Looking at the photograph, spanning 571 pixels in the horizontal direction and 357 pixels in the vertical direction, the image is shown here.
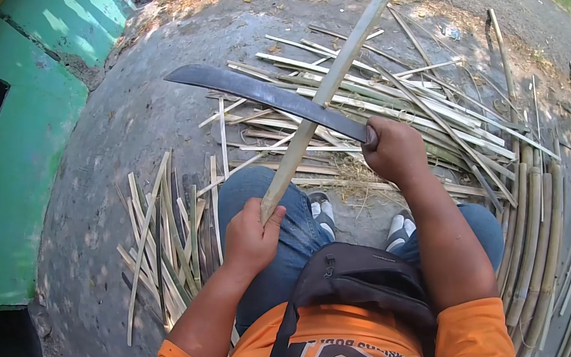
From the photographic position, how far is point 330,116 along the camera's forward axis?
0.338 metres

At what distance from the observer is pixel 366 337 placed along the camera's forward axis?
260 mm

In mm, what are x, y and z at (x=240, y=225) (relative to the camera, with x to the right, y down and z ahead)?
(-66, 66, 352)

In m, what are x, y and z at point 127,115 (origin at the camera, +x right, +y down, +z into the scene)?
(-0.811, -0.344, 1.060)

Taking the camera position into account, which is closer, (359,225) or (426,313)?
(426,313)

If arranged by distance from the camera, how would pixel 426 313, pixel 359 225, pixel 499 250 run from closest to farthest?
1. pixel 426 313
2. pixel 499 250
3. pixel 359 225

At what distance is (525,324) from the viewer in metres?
0.449

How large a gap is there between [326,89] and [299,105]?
5.0 centimetres

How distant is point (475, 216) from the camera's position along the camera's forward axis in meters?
0.323

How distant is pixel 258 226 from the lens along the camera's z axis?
35.7 centimetres

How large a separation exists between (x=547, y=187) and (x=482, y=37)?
886mm

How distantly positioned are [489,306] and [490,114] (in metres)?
0.920

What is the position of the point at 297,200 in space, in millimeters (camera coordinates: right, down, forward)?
(22, 41, 450)

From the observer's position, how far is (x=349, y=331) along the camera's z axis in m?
0.268

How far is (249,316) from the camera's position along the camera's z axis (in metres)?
0.395

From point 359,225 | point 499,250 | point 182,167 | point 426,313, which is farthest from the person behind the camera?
point 182,167

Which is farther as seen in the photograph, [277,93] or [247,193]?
[247,193]

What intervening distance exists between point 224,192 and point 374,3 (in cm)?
41.5

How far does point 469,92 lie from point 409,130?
0.829m

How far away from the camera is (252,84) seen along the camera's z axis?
0.300 meters

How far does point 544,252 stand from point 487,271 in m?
0.728

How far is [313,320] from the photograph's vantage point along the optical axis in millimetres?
300

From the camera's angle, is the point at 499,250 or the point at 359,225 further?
the point at 359,225
